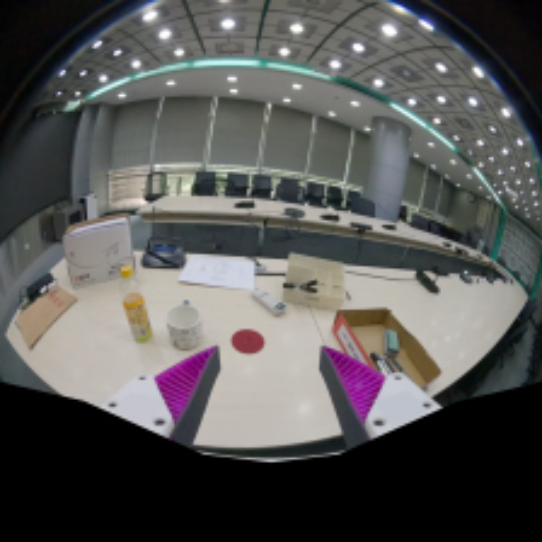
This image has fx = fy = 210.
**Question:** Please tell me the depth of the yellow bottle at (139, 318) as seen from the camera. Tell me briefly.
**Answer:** Somewhere near 17.1 inches.

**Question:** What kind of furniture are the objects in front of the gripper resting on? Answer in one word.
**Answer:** Table

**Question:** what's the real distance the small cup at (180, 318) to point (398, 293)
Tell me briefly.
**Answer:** Close to 36.9 inches.

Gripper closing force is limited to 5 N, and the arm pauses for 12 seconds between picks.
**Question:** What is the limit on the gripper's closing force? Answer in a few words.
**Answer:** 5 N

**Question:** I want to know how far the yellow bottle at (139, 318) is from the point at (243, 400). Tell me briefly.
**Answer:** Straight line: 12.3 inches.

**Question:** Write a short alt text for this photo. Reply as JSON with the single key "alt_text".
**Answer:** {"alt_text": "Fisheye view of a conference room, with two gripper fingers reaching over a pale table that holds a bottle, a mug, boxes and papers."}

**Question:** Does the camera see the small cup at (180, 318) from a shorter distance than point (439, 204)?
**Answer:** yes

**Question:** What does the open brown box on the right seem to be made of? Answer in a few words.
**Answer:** Cardboard

